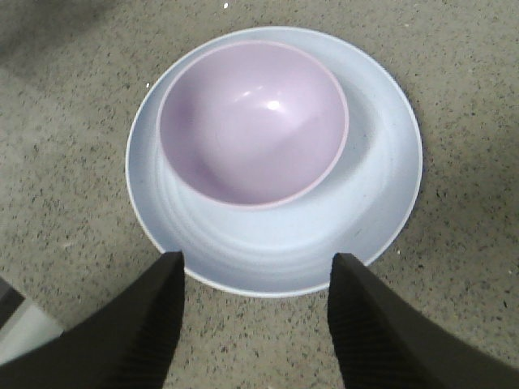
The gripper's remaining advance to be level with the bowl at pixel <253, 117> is 9.2 in.
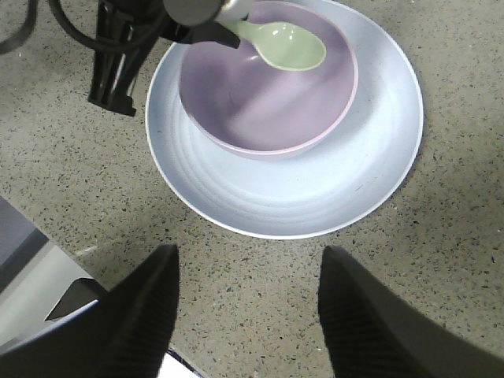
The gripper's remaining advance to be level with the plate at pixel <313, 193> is 7.3 in.
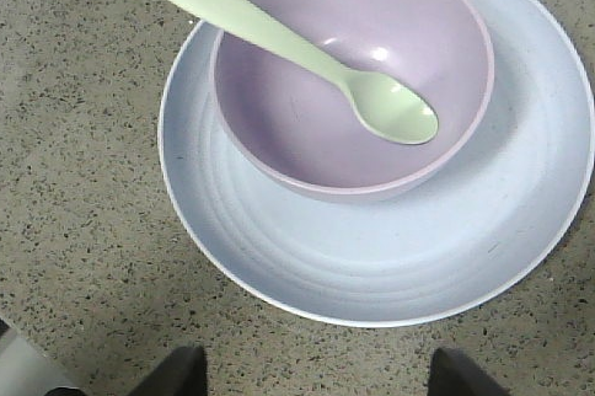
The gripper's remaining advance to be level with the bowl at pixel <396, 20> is 9.7 in.
